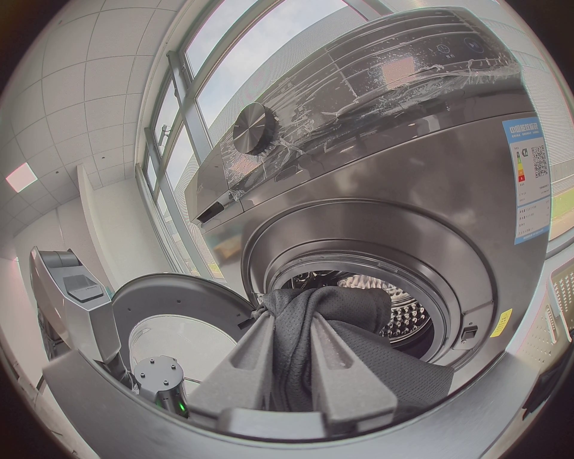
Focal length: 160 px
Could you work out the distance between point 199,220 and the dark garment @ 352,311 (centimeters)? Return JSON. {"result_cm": 35.3}
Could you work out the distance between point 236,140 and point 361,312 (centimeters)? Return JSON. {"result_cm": 21.1}
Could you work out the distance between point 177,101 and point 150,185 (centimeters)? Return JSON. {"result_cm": 244.6}
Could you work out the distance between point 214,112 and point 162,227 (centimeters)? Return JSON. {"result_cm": 286.5}
